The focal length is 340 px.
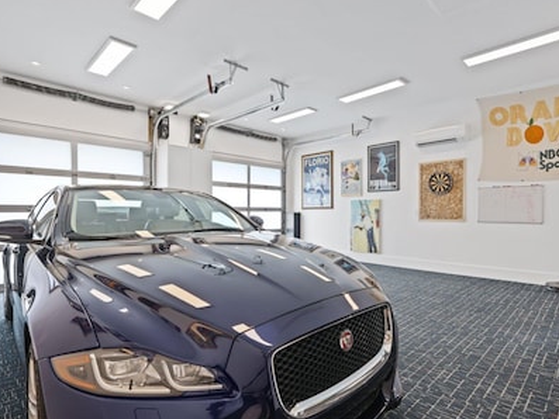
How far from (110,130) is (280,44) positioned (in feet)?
11.4

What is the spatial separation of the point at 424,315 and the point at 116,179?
205 inches

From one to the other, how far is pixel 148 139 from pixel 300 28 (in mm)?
3827

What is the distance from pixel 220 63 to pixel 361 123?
3.70m

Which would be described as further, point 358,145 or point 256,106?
point 358,145

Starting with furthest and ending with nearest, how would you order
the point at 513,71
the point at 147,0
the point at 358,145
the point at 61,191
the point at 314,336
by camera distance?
1. the point at 358,145
2. the point at 513,71
3. the point at 147,0
4. the point at 61,191
5. the point at 314,336

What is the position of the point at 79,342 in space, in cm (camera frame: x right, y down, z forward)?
(-56, 38, 99)

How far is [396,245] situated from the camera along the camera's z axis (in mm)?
6604

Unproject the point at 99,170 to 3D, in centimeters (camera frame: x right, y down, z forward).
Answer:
(-299, -65, 577)

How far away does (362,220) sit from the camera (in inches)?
284

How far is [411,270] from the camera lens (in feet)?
20.3

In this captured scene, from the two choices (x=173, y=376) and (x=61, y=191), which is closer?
(x=173, y=376)

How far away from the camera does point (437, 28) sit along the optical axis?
333cm

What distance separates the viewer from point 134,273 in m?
1.25

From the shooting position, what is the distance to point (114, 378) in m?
0.91

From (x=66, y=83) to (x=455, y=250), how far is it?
6.73 metres

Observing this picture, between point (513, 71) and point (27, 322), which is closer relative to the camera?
point (27, 322)

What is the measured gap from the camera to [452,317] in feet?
11.1

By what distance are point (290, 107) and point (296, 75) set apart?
1.52m

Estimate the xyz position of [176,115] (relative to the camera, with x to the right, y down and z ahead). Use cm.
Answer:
(-195, -181, 656)

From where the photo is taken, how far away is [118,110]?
19.1ft

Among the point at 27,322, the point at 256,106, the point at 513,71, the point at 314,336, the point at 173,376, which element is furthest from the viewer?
the point at 256,106

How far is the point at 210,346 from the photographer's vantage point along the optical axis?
0.94 m
